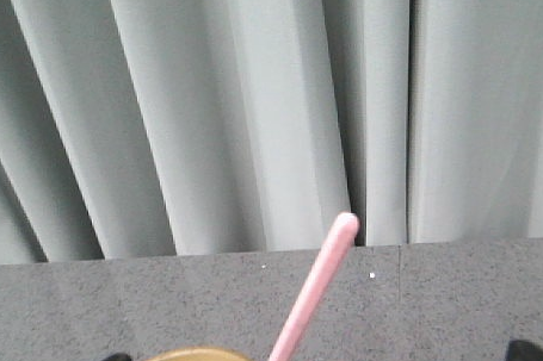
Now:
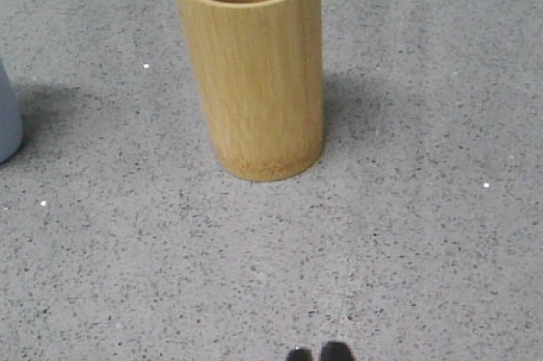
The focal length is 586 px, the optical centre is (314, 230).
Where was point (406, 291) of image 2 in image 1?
out of view
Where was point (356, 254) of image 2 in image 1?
out of view
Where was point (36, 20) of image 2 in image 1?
out of view
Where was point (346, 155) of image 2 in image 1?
out of view
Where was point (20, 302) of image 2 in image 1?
out of view
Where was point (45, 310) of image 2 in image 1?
out of view
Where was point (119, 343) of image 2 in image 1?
out of view
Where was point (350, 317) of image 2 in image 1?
out of view
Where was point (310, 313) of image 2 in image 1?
out of view
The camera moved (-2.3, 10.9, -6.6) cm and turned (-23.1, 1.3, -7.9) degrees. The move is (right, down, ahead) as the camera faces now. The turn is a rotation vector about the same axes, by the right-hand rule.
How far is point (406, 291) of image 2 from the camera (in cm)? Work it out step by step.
Same point in image 1: out of view, so can't triangulate
Depth by eye ≈ 34.0 cm
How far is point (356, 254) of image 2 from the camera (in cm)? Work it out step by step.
Same point in image 1: out of view, so can't triangulate
Depth by eye ≈ 35.6 cm
